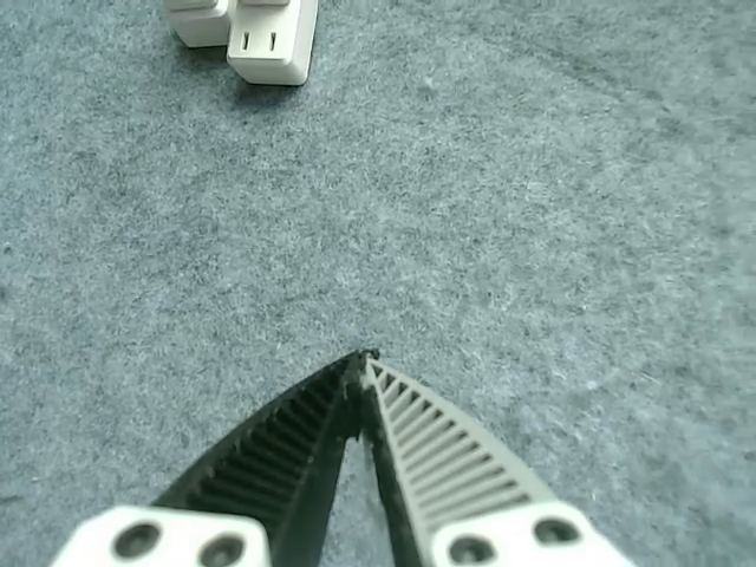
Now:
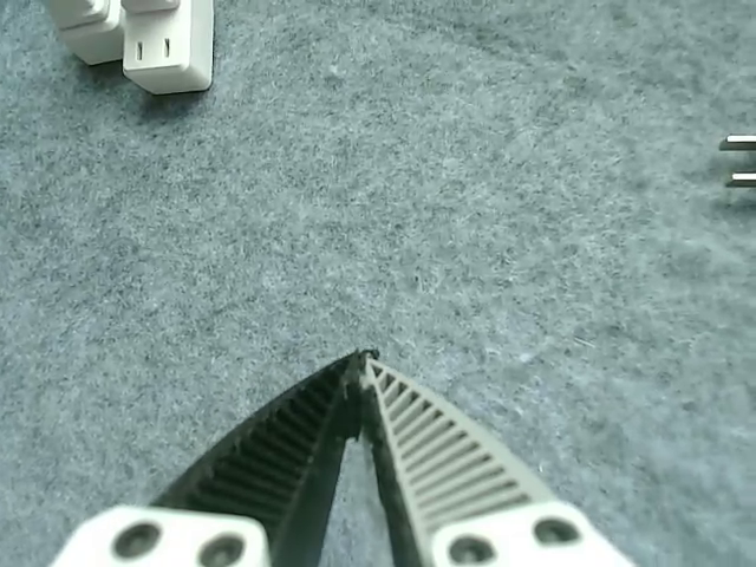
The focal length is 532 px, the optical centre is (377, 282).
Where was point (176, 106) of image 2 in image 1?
[269, 97]
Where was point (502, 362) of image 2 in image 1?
[566, 386]
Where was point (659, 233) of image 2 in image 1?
[738, 281]
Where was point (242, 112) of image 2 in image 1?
[334, 111]
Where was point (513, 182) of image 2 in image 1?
[596, 213]
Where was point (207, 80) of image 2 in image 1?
[303, 77]
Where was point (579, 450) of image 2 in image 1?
[634, 484]
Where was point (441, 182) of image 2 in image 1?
[523, 204]
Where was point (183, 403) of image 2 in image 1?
[246, 382]
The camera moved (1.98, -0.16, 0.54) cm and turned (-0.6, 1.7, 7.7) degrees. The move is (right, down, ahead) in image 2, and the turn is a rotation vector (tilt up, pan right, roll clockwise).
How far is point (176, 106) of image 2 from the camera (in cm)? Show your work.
Match in image 1: (269, 97)
Lens distortion: small
With the camera's turn undone = (269, 97) rotated by (0.6, -1.7, -7.7) degrees = (228, 107)
Parallax in x = 228 - 176 = 52 px
Pixels from centre = 228 - 377 = -149 px
Depth = (focal length · move right - pixels from centre · move ahead) / parallax = (532 · 1.98 - (-149) · 0.54) / 52 = (1053.36 - (-80.46)) / 52 = 1133.82 / 52 = 21.8 cm
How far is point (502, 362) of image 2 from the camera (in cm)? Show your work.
Match in image 1: (566, 386)
Lens distortion: small
With the camera's turn undone = (566, 386) rotated by (0.6, -1.7, -7.7) degrees = (560, 354)
Parallax in x = 560 - 502 = 58 px
Pixels from centre = 560 - 377 = 183 px
Depth = (focal length · move right - pixels from centre · move ahead) / parallax = (532 · 1.98 - 183 · 0.54) / 58 = (1053.36 - 98.82) / 58 = 954.54 / 58 = 16.5 cm
